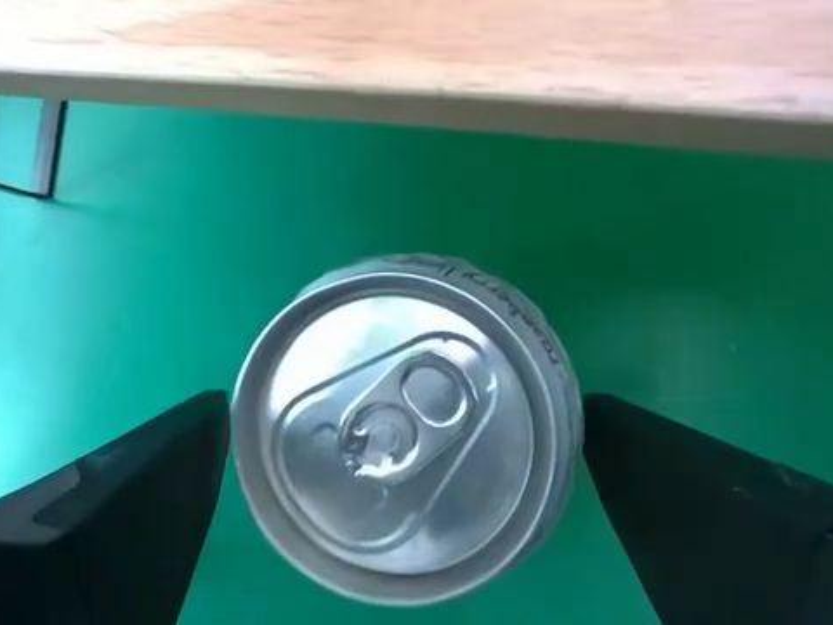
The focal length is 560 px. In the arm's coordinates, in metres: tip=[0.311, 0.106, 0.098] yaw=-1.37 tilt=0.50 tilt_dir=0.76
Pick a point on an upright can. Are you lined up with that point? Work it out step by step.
Upright can: pixel (401, 431)
Where the gripper would land: (407, 416)
Error right in the picture ≈ 0.004 m
Error up in the picture ≈ 0.001 m
Picture right, in the arm's axes = (cos(yaw), sin(yaw)) = (cos(-1.37), sin(-1.37)) = (0.199, -0.980)
Picture up, in the arm's axes = (-sin(yaw), cos(yaw)) = (0.980, 0.199)
Move = error right * picture right + error up * picture up = 0.004 * (0.199, -0.980) + 0.001 * (0.980, 0.199) = (0.002, -0.004) m
Target = tip + move = (0.311, 0.106) + (0.002, -0.004) = (0.313, 0.102) m
Length of the move = sqrt(0.002^2 + (-0.004)^2) = 0.004 m
Lined up (within 0.02 m)? 0.004 < 0.02, so yes
